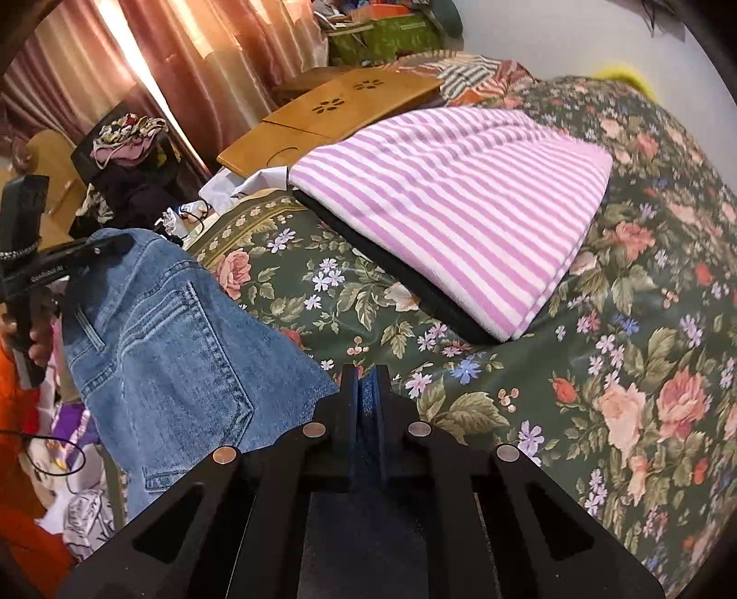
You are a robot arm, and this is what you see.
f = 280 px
How far back is the point at 348,291 relative to the point at 553,278, as seen by the camera? Roughly is fine.
Answer:
about 63mm
how far the point at 540,191 from the point at 553,278
Roughly is fine.
Answer:
about 85mm
For the point at 498,118 and the point at 540,191, whose distance to the camera is larger?
Answer:
the point at 498,118
Guess how far the point at 359,319 is from the lens. Roughly is fine.
Answer:
about 212mm
What's the spatial distance between the point at 348,291 and the point at 498,118? Roughly is fine.
Answer:
about 266mm
Tell me the distance from the camera to the point at 449,374. Roughly is fine.
Answer:
about 152mm
Less than 380mm from the camera: is that where the point at 162,318 is? (yes/no)
Answer:
yes
